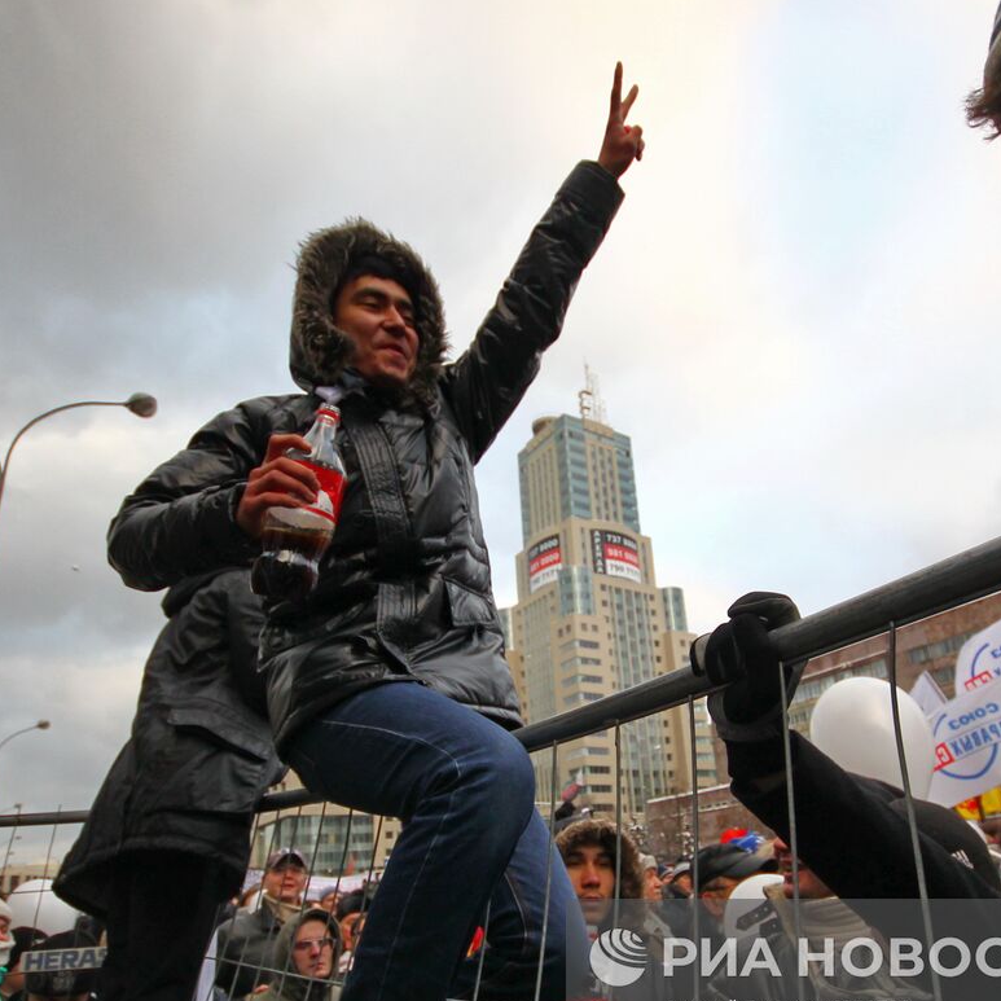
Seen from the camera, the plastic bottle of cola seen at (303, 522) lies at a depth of 116 cm.
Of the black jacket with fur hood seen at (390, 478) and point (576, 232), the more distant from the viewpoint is point (576, 232).
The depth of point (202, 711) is 146 cm.
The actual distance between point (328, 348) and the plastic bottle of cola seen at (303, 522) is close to 32 cm.
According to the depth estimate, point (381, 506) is 127 cm from the camera.
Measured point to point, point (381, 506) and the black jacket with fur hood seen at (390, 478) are 5 cm apart.
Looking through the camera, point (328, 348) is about 139 cm away.
